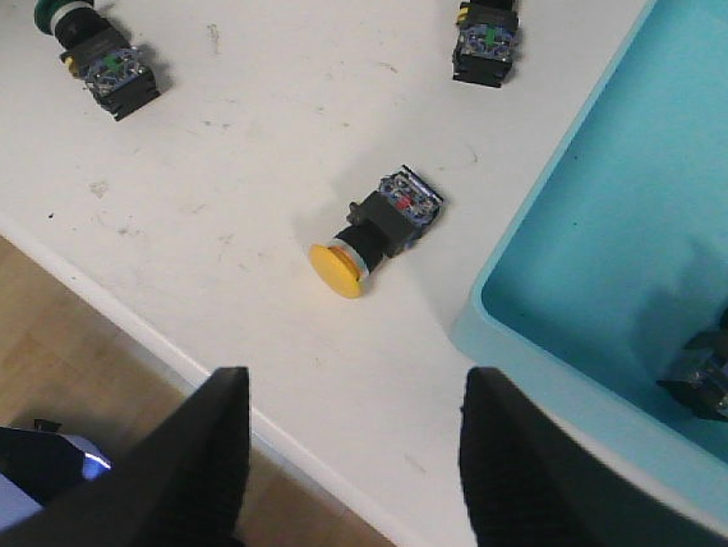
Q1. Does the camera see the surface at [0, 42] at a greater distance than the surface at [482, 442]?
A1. Yes

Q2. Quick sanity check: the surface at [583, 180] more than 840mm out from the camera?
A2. No

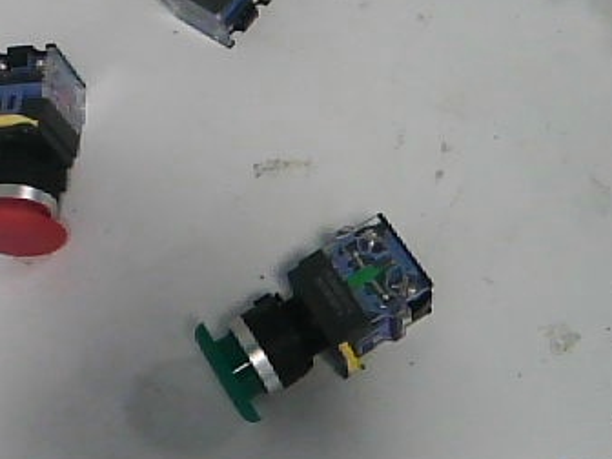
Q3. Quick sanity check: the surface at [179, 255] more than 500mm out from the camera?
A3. No

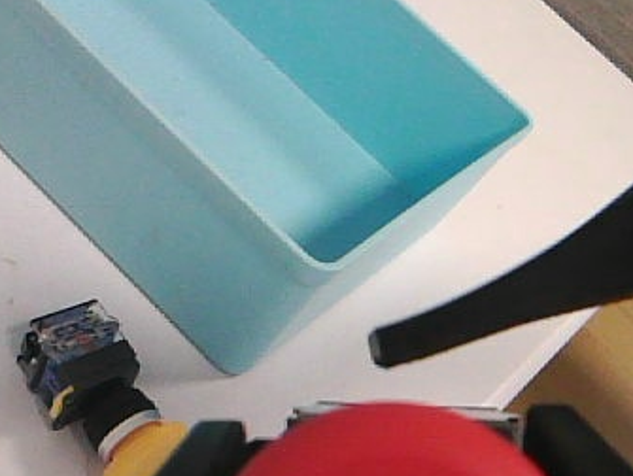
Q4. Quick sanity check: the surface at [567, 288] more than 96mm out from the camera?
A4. Yes

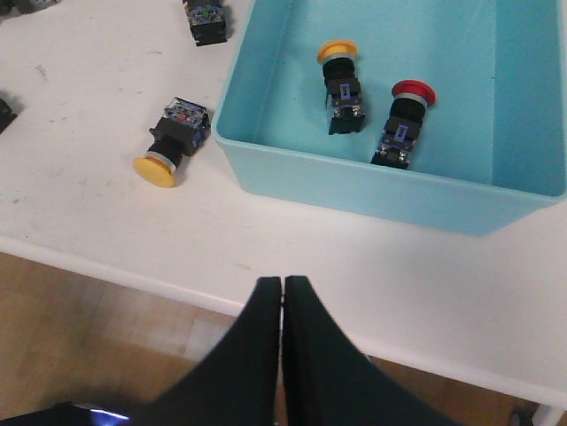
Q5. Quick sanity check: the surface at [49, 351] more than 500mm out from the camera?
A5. Yes

